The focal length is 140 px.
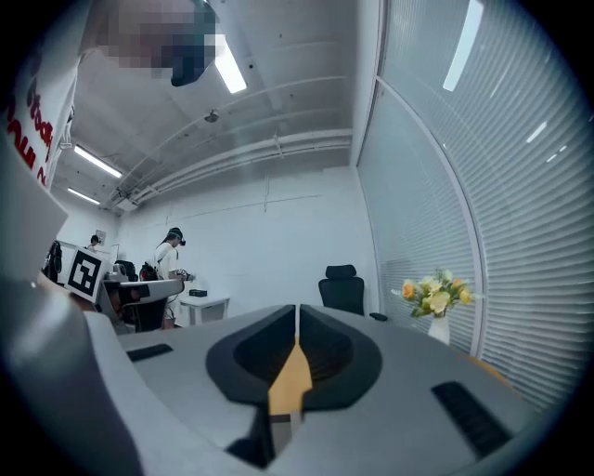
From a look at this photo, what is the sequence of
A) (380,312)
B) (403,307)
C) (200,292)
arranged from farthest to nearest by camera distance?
(200,292)
(380,312)
(403,307)

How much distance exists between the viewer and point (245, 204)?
7.173 feet

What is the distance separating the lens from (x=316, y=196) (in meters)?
2.014

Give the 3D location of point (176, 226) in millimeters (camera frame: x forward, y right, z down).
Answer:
(2390, -2539, -216)

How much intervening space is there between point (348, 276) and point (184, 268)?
2.706 m

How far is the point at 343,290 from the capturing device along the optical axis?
149.7 cm

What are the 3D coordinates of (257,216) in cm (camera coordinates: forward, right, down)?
(209.3, -62.4, -31.5)

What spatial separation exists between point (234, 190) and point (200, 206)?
81.8 cm

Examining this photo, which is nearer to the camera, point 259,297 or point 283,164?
point 259,297

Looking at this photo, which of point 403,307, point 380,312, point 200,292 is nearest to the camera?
point 403,307

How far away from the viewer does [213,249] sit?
2.080m

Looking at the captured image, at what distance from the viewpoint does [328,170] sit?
2105 mm

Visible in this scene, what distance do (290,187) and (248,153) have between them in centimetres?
82.7

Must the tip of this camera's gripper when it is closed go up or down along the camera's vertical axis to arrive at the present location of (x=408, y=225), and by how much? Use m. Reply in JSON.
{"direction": "up", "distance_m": 0.129}

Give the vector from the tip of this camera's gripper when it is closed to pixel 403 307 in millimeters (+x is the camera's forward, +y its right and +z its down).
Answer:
(760, 819, 493)

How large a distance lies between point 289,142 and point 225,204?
1.460 metres

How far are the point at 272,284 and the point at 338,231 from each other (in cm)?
111.7

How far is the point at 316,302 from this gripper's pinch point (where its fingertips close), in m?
1.732

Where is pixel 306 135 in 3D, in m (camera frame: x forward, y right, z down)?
(1.599, 0.112, -1.326)

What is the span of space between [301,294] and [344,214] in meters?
1.216

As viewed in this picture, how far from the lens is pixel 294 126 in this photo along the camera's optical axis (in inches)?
85.98

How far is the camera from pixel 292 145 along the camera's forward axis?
1770 mm

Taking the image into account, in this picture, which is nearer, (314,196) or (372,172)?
(372,172)

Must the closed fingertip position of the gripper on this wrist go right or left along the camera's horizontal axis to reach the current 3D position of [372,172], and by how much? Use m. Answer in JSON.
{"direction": "right", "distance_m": 0.764}

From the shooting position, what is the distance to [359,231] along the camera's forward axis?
1.776 m

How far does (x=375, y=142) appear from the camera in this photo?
41.48 inches

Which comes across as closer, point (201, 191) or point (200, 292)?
point (200, 292)
